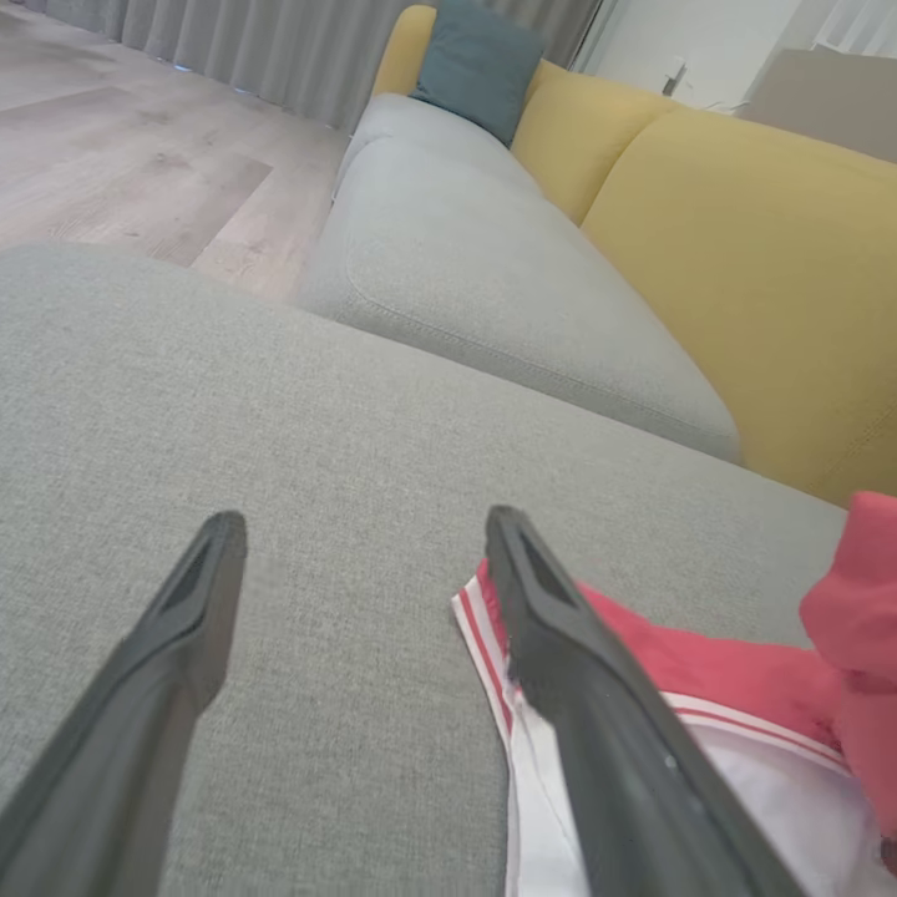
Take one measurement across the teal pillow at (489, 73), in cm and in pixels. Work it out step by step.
Actual size ≈ 43.4 cm
Edges: (426, 51), (527, 87)
Apparent size = √((527 - 426)² + (87 - 51)²) = 107 px
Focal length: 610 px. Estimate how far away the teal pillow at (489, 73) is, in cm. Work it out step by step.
Depth = focal length · actual size / apparent size = 610 · 43.4 / 107 = 247.4 cm
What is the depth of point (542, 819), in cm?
20.3
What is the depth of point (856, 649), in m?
0.188
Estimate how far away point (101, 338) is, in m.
0.347
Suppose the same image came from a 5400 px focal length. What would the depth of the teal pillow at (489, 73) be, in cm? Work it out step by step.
Depth = focal length · actual size / apparent size = 5400 · 43.4 / 107 = 2190.3 cm
